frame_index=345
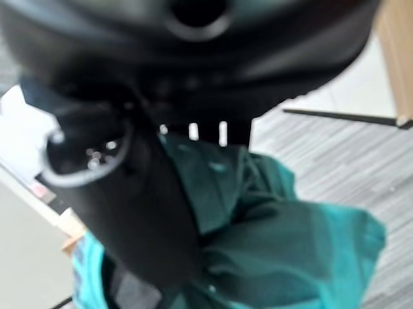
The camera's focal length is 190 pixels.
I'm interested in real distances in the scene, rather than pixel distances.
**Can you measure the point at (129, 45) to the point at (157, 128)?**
Somewhere around 2.5 cm.

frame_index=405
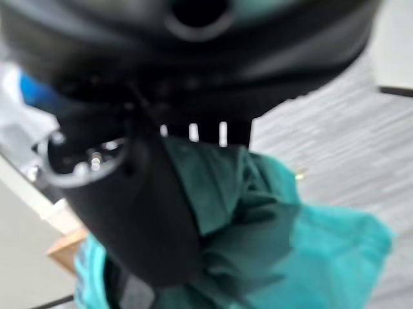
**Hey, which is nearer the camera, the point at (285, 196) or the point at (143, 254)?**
The point at (143, 254) is nearer the lens.

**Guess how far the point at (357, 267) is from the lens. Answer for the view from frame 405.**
7.7 cm.

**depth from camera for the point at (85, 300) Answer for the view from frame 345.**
8.5 cm.

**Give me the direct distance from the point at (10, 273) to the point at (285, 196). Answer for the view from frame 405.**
Close to 184.3 cm.

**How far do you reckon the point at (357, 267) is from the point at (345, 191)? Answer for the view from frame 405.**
roughly 97.8 cm

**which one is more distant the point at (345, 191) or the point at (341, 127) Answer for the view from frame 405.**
The point at (341, 127) is further.

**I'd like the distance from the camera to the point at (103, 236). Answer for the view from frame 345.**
Maybe 6.1 cm.

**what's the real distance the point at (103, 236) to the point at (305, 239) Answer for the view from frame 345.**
approx 7.4 cm

